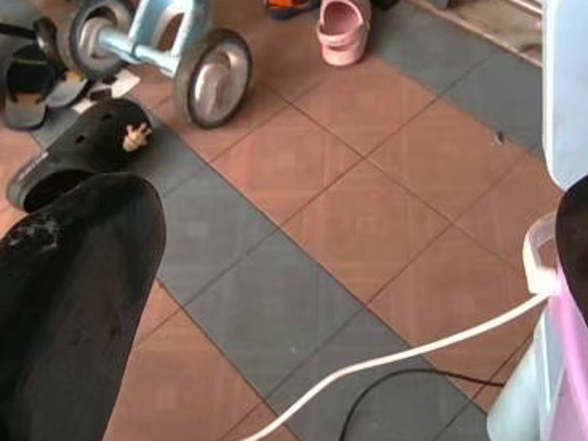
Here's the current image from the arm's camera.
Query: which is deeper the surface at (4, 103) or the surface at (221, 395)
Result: The surface at (4, 103).
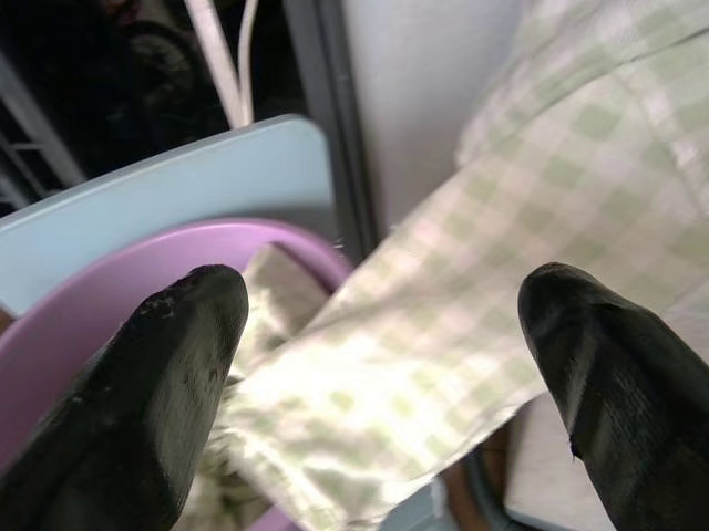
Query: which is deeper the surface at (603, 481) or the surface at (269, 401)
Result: The surface at (269, 401).
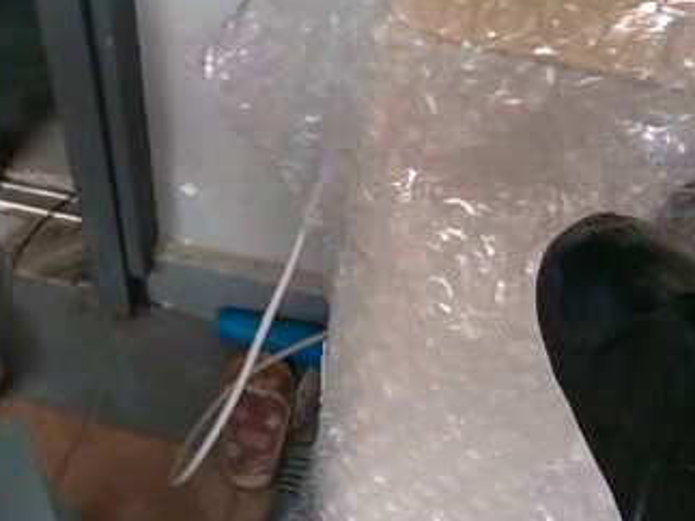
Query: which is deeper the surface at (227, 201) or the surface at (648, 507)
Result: The surface at (227, 201).
